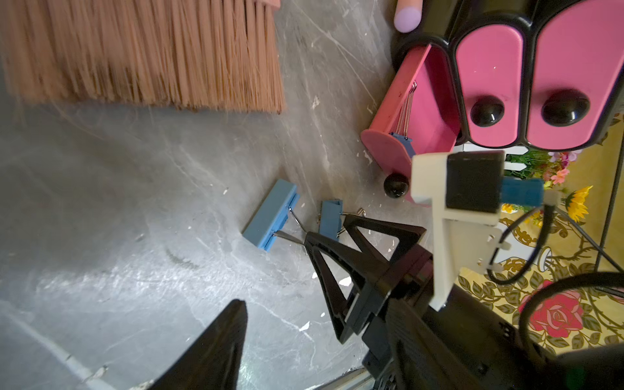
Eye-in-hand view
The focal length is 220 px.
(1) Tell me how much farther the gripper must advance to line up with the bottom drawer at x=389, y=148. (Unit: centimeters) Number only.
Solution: 15.9
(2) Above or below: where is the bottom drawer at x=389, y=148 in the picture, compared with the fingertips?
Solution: above
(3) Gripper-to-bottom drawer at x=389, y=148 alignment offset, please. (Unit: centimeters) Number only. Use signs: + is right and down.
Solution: 7.9, -2.1
